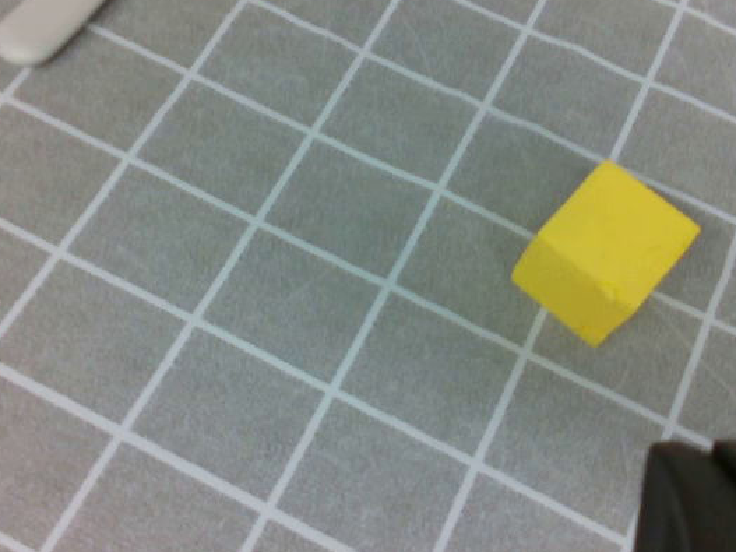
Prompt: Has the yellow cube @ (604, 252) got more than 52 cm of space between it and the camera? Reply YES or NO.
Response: NO

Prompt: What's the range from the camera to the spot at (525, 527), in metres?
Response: 0.244 m

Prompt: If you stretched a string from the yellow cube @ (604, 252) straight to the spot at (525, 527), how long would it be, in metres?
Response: 0.083 m

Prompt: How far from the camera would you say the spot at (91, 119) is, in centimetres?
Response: 28.6 cm

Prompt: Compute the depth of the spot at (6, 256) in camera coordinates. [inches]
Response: 10.4 in

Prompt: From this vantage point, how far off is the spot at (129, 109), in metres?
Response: 0.289 m

